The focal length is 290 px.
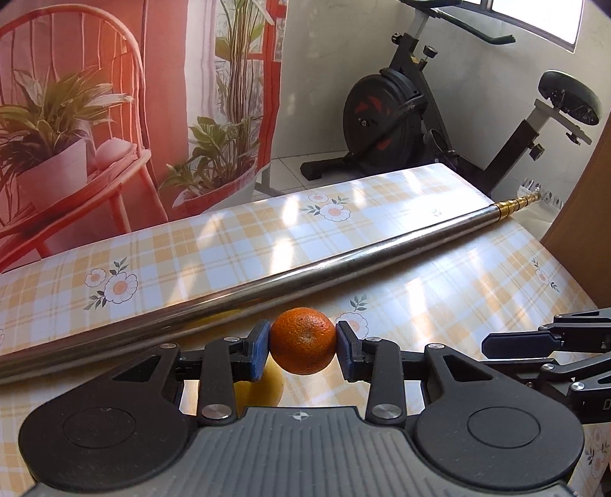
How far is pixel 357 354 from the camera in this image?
10.2 cm

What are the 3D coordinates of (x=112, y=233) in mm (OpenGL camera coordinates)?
(-390, 33, -490)

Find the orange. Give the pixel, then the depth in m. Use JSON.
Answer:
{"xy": [302, 340], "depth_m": 0.124}

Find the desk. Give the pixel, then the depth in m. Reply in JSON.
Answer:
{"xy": [442, 305], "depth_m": 0.274}

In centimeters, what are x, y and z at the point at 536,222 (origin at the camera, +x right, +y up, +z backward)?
(49.6, 6.2, -47.2)

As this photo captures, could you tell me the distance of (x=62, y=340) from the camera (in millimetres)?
164

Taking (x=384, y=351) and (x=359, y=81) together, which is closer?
(x=384, y=351)

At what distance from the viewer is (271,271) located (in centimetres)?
28.3

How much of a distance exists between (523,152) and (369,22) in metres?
0.957

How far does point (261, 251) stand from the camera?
0.303 m

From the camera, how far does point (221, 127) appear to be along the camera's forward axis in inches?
26.89

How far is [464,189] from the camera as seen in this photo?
0.469 m

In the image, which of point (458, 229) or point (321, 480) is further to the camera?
point (458, 229)

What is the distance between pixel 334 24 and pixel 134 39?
103.6 cm

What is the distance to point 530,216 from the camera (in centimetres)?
49.1

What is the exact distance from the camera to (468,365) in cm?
7.6

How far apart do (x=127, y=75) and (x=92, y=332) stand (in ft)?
1.460

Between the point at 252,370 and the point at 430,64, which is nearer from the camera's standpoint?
the point at 252,370

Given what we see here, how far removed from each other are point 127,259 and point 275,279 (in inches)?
6.77
